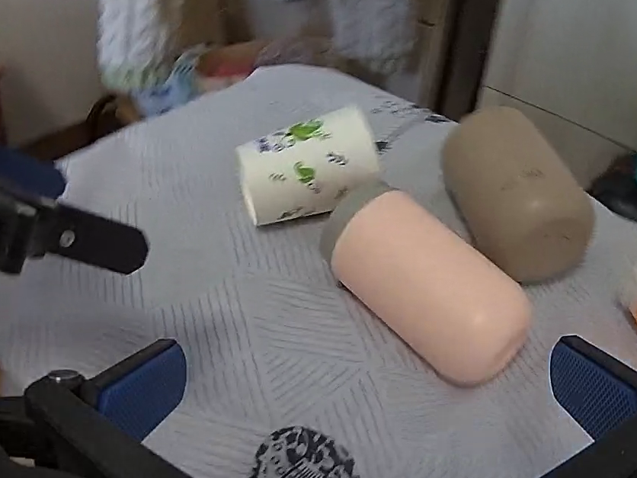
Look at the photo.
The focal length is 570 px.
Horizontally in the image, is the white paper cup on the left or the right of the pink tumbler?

left

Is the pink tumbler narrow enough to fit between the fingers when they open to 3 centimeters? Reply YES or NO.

NO

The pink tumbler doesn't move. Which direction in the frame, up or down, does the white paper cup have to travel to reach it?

down

